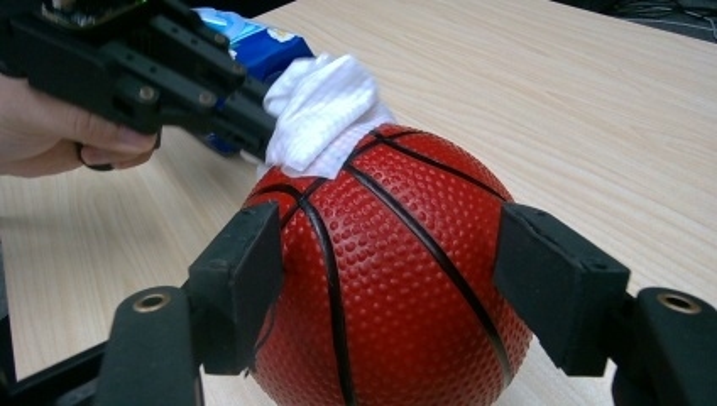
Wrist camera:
Which lies at the greater depth: the surface at column 298, row 92 or the small red basketball at pixel column 384, row 279? -> The surface at column 298, row 92
Which lies at the greater depth: the surface at column 85, row 92 or the surface at column 692, row 71? -> The surface at column 692, row 71
Which lies at the greater depth: the surface at column 457, row 212 or the surface at column 134, row 235? -> The surface at column 134, row 235
Which lies at the greater depth: the surface at column 318, row 359 or the surface at column 44, row 115? -> The surface at column 44, row 115
How far is the small red basketball at pixel column 384, row 279 from the surface at column 318, row 359? -> 2.5 cm
